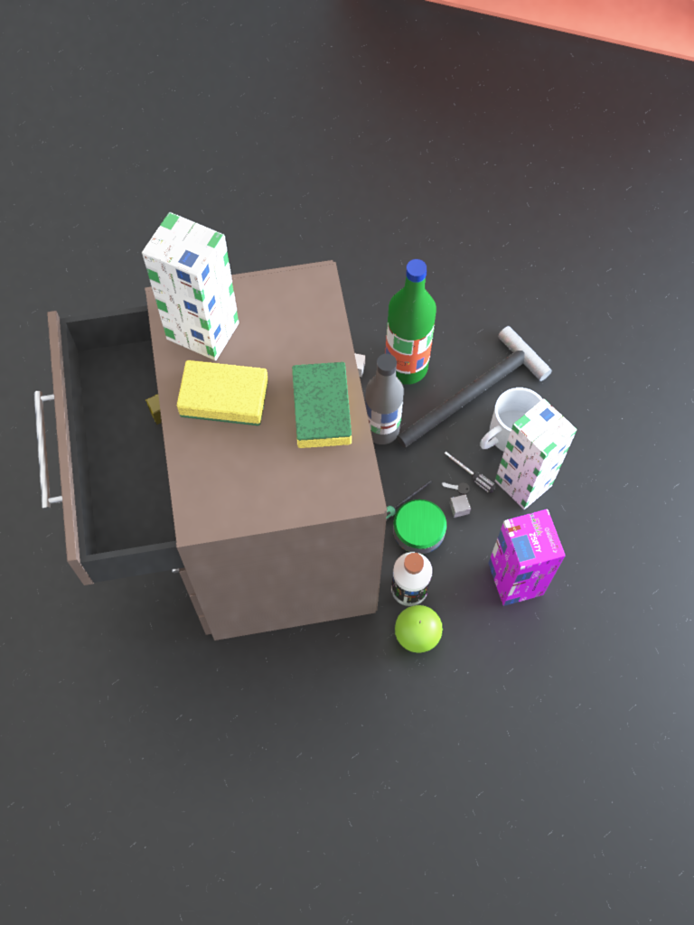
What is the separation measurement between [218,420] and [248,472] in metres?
0.082

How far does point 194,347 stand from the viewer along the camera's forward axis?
1441 mm

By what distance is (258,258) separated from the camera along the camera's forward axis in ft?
6.652

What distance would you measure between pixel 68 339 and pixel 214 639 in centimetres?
52.8

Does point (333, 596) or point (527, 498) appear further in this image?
point (527, 498)

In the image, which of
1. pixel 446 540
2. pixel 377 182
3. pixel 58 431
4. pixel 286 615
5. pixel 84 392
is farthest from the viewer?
pixel 377 182

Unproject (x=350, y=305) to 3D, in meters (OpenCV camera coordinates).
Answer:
(0.006, -0.281, 1.987)

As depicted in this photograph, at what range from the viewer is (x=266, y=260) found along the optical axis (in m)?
2.026

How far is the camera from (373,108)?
2.170m

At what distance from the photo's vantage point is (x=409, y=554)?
1660 mm

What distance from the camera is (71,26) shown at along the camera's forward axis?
88.73 inches

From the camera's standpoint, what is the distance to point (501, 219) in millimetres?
2064

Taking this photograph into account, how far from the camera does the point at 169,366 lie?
4.737 ft

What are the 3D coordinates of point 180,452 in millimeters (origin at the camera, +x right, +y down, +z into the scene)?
(-209, -13, 1394)

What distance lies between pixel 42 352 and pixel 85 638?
20.74 inches

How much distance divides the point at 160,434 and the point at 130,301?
549 mm

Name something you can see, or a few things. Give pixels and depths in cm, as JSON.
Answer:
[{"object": "screwdriver", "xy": [475, 476], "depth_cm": 183.6}, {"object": "hammer", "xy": [480, 385], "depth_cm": 189.5}]

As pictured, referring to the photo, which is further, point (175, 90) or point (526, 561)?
point (175, 90)
